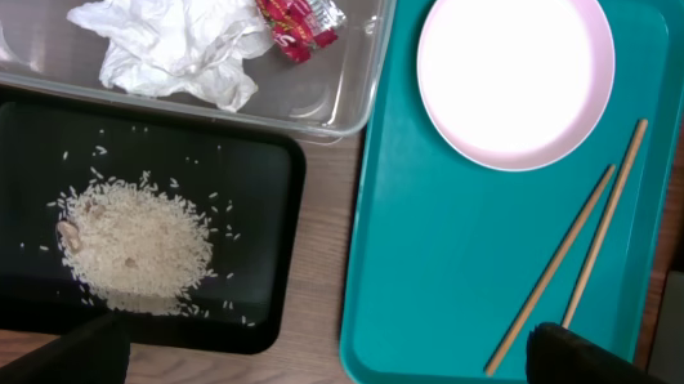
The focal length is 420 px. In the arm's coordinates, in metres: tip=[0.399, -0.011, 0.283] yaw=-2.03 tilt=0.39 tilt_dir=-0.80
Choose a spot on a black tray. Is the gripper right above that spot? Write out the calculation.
Black tray: at (3, 285)
Spot straight below the gripper: (286, 201)
Gap right in the image ≈ -0.245 m
Gap up in the image ≈ -0.073 m
Image right, in the arm's axes = (cos(yaw), sin(yaw)) = (cos(-2.03), sin(-2.03)) = (-0.443, -0.896)
Image up, in the arm's axes = (-sin(yaw), cos(yaw)) = (0.896, -0.443)
Move = gap right · image right + gap up · image up = -0.245 · (-0.443, -0.896) + (-0.073) · (0.896, -0.443) = (0.043, 0.252) m
New position = tip + move = (0.399, -0.011) + (0.043, 0.252) = (0.442, 0.241) m
Distance to move = √(0.043² + 0.252²) = 0.256 m
Lined up (within 0.02 m)? 0.256 ≥ 0.02, so no
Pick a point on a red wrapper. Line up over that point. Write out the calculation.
Red wrapper: at (304, 16)
Spot straight below the gripper: (286, 201)
Gap right in the image ≈ 0.014 m
Gap up in the image ≈ 0.154 m
Image right, in the arm's axes = (cos(yaw), sin(yaw)) = (cos(-2.03), sin(-2.03)) = (-0.443, -0.896)
Image up, in the arm's axes = (-sin(yaw), cos(yaw)) = (0.896, -0.443)
Move = gap right · image right + gap up · image up = 0.014 · (-0.443, -0.896) + 0.154 · (0.896, -0.443) = (0.132, -0.081) m
New position = tip + move = (0.399, -0.011) + (0.132, -0.081) = (0.531, -0.092) m
Distance to move = √(0.132² + (-0.081)²) = 0.155 m
Already lined up (within 0.02 m)? 0.155 ≥ 0.02, so no
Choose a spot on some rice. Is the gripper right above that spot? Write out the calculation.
Rice: at (141, 258)
Spot straight below the gripper: (286, 201)
Gap right in the image ≈ -0.128 m
Gap up in the image ≈ -0.050 m
Image right, in the arm's axes = (cos(yaw), sin(yaw)) = (cos(-2.03), sin(-2.03)) = (-0.443, -0.896)
Image up, in the arm's axes = (-sin(yaw), cos(yaw)) = (0.896, -0.443)
Move = gap right · image right + gap up · image up = -0.128 · (-0.443, -0.896) + (-0.050) · (0.896, -0.443) = (0.012, 0.137) m
New position = tip + move = (0.399, -0.011) + (0.012, 0.137) = (0.411, 0.126) m
Distance to move = √(0.012² + 0.137²) = 0.138 m
Lined up (within 0.02 m)? 0.138 ≥ 0.02, so no
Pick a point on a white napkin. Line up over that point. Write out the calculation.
White napkin: at (178, 17)
Spot straight below the gripper: (286, 201)
Gap right in the image ≈ -0.086 m
Gap up in the image ≈ 0.149 m
Image right, in the arm's axes = (cos(yaw), sin(yaw)) = (cos(-2.03), sin(-2.03)) = (-0.443, -0.896)
Image up, in the arm's axes = (-sin(yaw), cos(yaw)) = (0.896, -0.443)
Move = gap right · image right + gap up · image up = -0.086 · (-0.443, -0.896) + 0.149 · (0.896, -0.443) = (0.172, 0.011) m
New position = tip + move = (0.399, -0.011) + (0.172, 0.011) = (0.571, 0.000) m
Distance to move = √(0.172² + 0.011²) = 0.172 m
Already lined up (within 0.02 m)? 0.172 ≥ 0.02, so no
